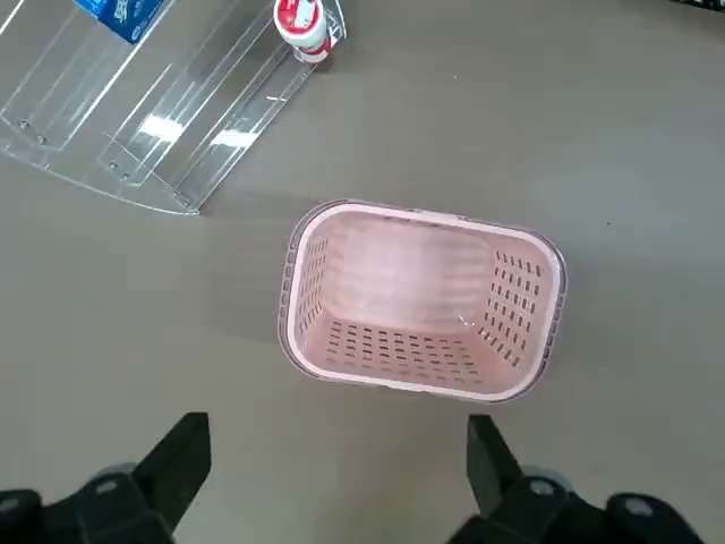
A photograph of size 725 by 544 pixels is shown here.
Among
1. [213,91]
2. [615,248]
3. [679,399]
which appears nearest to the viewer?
[213,91]

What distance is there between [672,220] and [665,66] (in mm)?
212

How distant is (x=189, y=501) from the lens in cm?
12.4

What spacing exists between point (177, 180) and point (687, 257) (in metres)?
0.746

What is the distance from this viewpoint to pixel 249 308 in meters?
0.648

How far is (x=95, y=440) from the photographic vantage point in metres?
0.682

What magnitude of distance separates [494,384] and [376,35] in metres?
0.471

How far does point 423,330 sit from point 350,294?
0.395ft

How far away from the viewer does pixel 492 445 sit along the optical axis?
0.381ft

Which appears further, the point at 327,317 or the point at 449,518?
the point at 449,518

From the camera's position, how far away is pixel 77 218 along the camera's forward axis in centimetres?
61.8

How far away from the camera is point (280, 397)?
0.675 meters

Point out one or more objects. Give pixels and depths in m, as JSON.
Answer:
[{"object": "small red-capped bottle", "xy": [304, 25], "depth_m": 0.468}]

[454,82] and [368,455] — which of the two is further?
[368,455]

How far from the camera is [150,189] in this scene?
0.610m

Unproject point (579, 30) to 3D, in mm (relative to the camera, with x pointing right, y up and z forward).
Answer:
(288, 332, 583)

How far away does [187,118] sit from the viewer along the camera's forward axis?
1.943 feet

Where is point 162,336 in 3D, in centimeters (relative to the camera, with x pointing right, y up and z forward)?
(-30.1, -8.6, 65.4)
